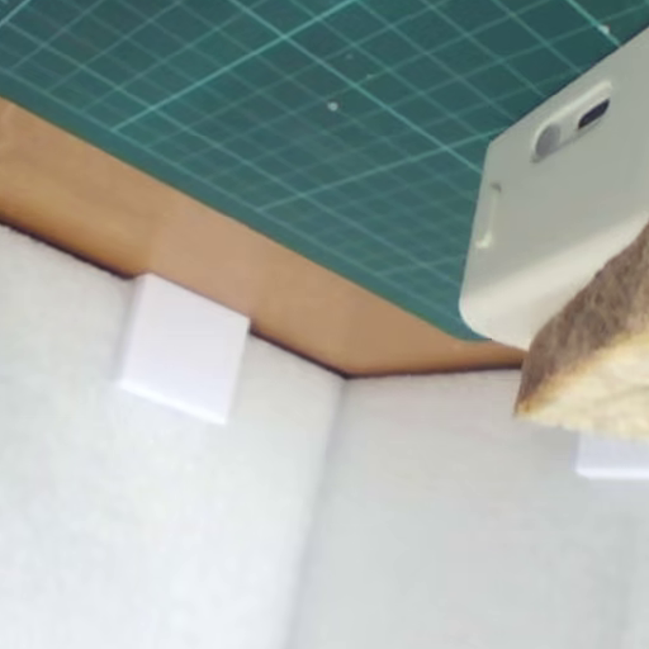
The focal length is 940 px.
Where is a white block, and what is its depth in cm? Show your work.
Position in the image: (183, 331)
Opposite edges: (168, 404), (195, 295)
Apparent size = √((195 - 168)² + (404 - 295)²) = 112 px
True size ≈ 6.7 cm
Distance = focal length × true size / apparent size = 940 × 6.7 / 112 = 56.2 cm
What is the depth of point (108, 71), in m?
0.332
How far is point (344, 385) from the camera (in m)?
0.644
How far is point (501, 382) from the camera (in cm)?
54.8
